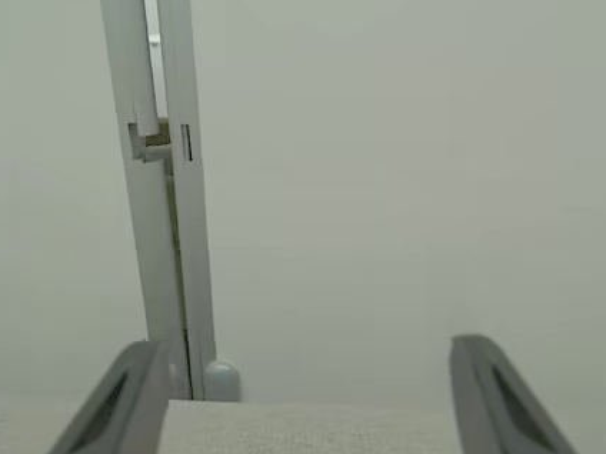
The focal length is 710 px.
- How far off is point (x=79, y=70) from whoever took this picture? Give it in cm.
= 69
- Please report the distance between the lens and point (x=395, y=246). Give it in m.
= 0.71
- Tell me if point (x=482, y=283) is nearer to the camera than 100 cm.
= yes
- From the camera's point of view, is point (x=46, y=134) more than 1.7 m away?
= no
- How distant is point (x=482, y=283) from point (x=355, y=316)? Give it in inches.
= 5
